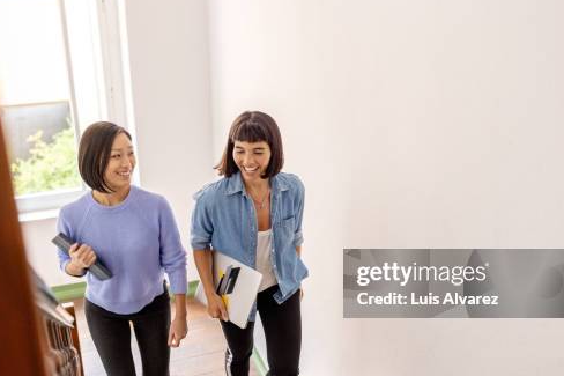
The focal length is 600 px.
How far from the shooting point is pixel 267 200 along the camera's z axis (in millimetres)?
2183

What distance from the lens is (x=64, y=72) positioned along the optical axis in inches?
163

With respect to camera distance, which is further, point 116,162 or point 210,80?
point 210,80

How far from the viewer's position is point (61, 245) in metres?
2.03

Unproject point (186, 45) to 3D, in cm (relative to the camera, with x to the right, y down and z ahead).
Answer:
(-62, -93, 397)

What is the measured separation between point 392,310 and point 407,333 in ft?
0.34

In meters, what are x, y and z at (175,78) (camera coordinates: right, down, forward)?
(-0.70, -0.72, 4.01)

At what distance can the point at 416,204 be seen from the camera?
2.00 m

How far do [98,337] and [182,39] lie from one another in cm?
233

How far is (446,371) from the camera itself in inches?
79.0

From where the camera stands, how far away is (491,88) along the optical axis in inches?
64.0

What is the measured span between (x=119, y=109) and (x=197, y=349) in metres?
1.70

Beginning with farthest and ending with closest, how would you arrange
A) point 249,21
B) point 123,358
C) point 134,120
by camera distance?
point 134,120 → point 249,21 → point 123,358

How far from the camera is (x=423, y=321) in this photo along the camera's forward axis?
6.84 ft

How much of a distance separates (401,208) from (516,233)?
496 millimetres

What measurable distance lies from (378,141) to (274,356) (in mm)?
900

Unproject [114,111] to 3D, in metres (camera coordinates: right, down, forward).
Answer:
(-1.14, -0.52, 4.16)

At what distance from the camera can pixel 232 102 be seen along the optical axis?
11.9 ft

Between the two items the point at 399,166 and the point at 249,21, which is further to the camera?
the point at 249,21

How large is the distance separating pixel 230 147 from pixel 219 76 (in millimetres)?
1825

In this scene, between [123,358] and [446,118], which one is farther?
[123,358]

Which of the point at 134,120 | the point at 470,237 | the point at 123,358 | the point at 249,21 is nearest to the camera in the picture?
the point at 470,237

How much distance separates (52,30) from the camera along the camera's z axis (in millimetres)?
4048
